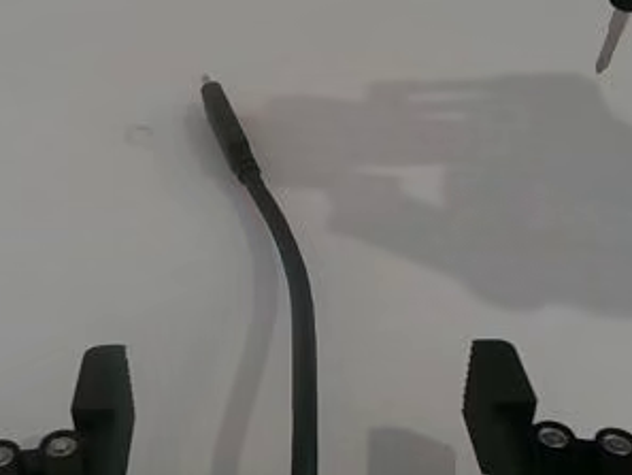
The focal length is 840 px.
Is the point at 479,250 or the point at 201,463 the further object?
the point at 479,250

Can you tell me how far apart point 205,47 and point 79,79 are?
4.6 cm

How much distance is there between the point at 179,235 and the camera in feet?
0.750

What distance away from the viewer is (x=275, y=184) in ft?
0.806

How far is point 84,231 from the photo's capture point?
0.748 ft

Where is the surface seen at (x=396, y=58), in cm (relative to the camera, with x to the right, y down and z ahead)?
(2.8, -6.2, 29.7)

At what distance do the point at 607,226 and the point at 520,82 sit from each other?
0.236 ft

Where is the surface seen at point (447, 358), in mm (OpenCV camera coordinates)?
(31, 29, 201)

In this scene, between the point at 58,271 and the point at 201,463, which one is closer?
the point at 201,463

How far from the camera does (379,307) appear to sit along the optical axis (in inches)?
8.35

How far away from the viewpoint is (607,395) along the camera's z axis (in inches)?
7.67

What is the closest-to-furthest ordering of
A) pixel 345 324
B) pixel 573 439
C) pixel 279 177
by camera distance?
pixel 573 439 → pixel 345 324 → pixel 279 177

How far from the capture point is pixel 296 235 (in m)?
0.230

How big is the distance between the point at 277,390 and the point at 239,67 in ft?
0.445

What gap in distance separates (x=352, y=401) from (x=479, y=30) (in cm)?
17.2

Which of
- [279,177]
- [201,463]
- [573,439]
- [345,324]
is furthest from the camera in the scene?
[279,177]

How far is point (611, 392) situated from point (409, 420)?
0.048 m

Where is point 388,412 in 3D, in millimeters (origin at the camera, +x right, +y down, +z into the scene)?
(16, 40, 189)

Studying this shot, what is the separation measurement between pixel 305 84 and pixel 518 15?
0.301 ft

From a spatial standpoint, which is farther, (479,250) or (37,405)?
(479,250)

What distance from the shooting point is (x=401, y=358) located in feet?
0.657

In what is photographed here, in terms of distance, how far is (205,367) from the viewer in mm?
196

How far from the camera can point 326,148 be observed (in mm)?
259
